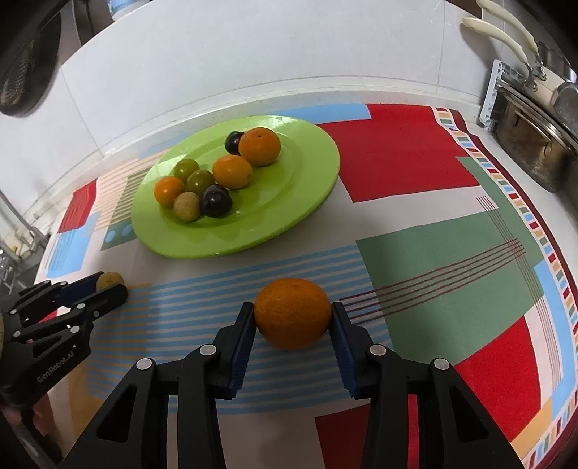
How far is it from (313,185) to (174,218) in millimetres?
127

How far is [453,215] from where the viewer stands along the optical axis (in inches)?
6.51

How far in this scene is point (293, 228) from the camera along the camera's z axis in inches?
6.77

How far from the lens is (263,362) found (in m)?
0.120

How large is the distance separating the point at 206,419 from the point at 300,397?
77 mm

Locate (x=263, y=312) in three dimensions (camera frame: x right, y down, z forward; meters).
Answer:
(-0.014, 0.031, 0.105)

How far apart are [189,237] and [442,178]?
25.5 cm

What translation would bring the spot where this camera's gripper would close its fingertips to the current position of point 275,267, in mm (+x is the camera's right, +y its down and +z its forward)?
(-13, -23, 26)

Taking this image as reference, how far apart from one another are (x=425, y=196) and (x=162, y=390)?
0.237m

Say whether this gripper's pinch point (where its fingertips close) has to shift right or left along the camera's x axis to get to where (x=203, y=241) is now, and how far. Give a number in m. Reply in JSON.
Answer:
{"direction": "left", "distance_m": 0.067}

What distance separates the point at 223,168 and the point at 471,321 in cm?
23.3

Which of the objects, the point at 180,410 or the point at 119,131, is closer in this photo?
the point at 180,410

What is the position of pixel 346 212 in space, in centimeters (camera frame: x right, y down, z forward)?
(4.4, -2.9, 17.7)

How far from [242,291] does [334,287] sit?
0.062m

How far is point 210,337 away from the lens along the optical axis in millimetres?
130

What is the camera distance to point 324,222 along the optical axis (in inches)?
6.82

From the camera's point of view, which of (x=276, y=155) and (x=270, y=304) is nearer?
(x=270, y=304)

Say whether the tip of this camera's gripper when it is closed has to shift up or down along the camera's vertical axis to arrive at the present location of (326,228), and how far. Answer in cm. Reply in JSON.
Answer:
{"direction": "up", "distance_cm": 5.1}

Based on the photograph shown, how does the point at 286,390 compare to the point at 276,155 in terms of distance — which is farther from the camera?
the point at 276,155

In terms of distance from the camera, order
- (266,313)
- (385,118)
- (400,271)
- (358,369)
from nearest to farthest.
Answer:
(358,369), (266,313), (400,271), (385,118)

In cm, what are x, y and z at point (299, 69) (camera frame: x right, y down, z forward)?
(0.9, -24.4, 23.0)

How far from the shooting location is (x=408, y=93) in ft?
0.830

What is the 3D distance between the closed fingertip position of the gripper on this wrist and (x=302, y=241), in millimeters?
55

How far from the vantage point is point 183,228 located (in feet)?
0.556

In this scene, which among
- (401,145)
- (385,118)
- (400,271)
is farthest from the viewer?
(385,118)

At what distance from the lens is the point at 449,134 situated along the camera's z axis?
244 mm

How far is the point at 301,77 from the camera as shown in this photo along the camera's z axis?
24.1cm
